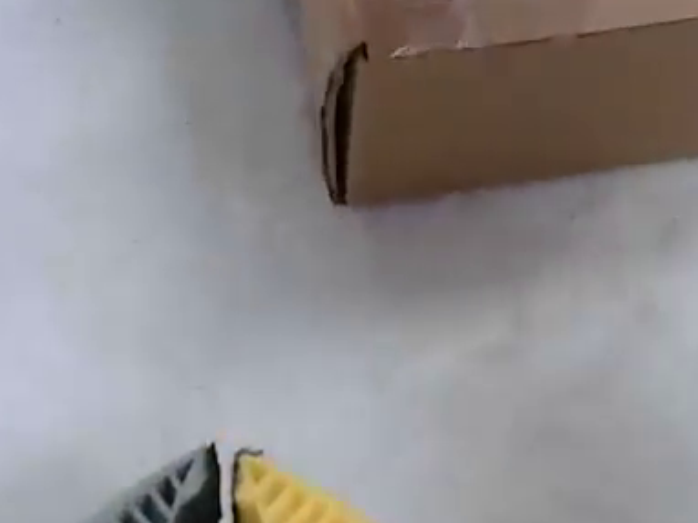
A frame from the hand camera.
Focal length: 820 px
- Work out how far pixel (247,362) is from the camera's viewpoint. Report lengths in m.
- It's about 0.173 m away.
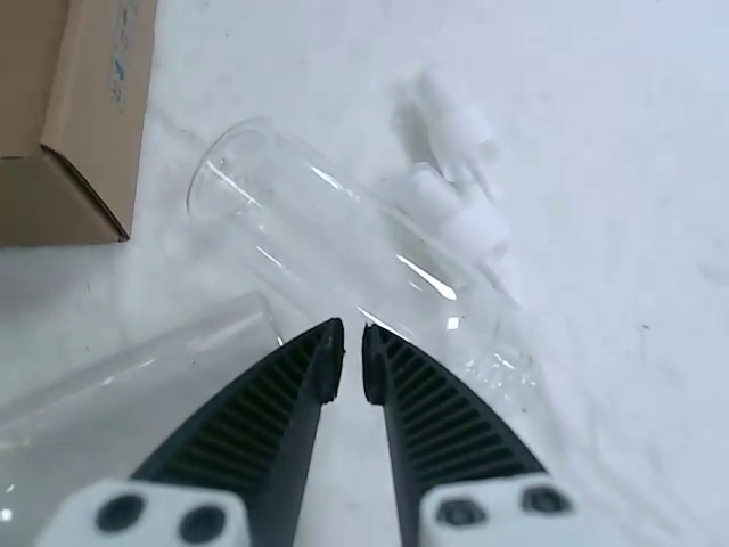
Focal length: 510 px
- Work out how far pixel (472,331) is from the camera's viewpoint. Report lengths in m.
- It's about 0.176 m away.
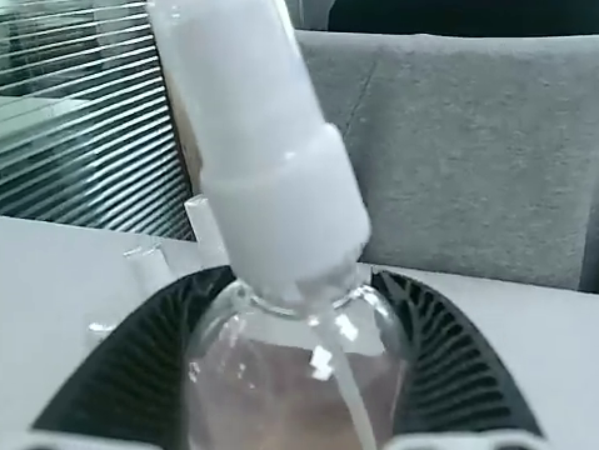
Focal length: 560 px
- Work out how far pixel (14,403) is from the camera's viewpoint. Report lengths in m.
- It's about 0.378 m away.
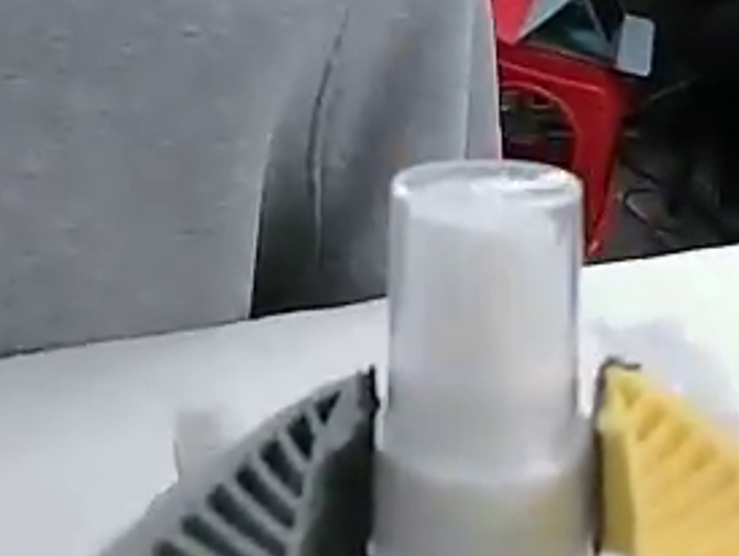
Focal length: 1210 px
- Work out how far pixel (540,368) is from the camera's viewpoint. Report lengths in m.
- It's about 0.114 m away.
